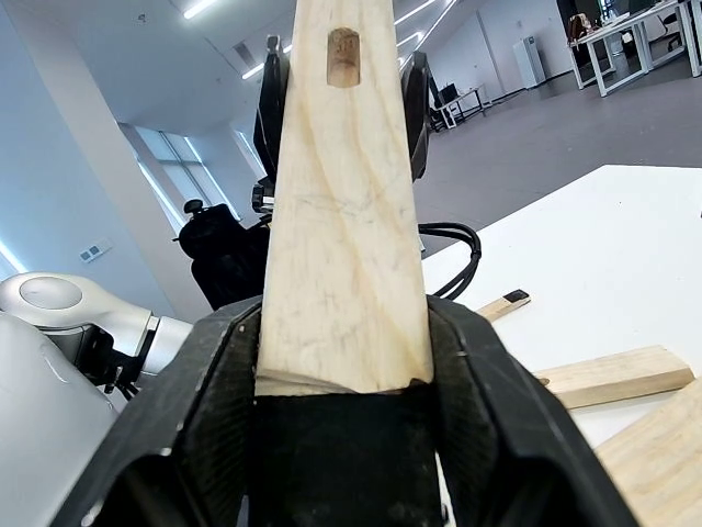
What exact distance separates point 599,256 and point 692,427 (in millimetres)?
291

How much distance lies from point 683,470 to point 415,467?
24.1 centimetres

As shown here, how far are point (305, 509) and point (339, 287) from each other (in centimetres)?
4.7

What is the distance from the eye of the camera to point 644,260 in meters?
0.397

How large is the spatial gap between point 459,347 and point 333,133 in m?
0.072

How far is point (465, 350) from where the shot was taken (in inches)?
2.48

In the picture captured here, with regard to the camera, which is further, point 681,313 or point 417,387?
point 681,313

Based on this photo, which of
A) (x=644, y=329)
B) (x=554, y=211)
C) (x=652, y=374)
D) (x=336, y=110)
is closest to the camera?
(x=336, y=110)

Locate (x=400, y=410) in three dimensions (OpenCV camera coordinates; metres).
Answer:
(0.012, 0.027, 0.072)

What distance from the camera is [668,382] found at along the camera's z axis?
258 mm

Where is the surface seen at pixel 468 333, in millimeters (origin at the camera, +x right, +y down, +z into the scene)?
(25, 10, 68)

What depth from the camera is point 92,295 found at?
0.296 meters

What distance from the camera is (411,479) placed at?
6.8 centimetres

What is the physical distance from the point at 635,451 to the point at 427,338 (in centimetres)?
24.5

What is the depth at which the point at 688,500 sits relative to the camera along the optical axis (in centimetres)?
18.4

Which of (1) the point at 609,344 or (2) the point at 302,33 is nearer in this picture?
(2) the point at 302,33

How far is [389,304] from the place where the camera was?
0.258 ft

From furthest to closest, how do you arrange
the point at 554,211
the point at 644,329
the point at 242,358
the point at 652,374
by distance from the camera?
1. the point at 554,211
2. the point at 644,329
3. the point at 652,374
4. the point at 242,358

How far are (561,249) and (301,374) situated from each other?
54.9 centimetres

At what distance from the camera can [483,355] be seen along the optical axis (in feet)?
0.203

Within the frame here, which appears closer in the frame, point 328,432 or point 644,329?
point 328,432

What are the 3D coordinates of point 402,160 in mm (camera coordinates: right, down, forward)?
(16, -36, 97)

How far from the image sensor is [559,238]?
52.9 cm
